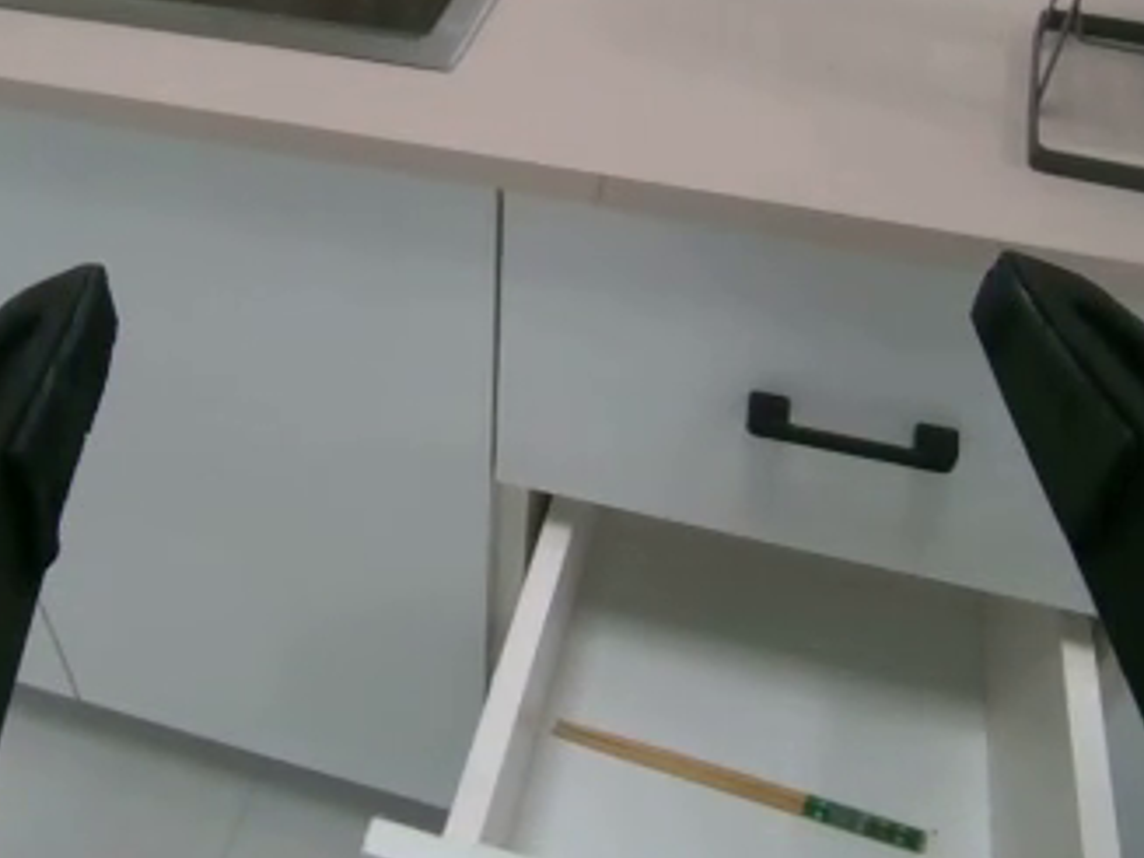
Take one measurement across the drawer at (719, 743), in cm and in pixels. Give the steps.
Physical size ≈ 32.4 cm
Opposite edges: (492, 693), (1114, 831)
Apparent size = √((1114 − 492)² + (831 − 693)²) = 637 px
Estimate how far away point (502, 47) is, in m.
0.60
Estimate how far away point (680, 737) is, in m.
0.76
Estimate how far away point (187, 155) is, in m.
0.59
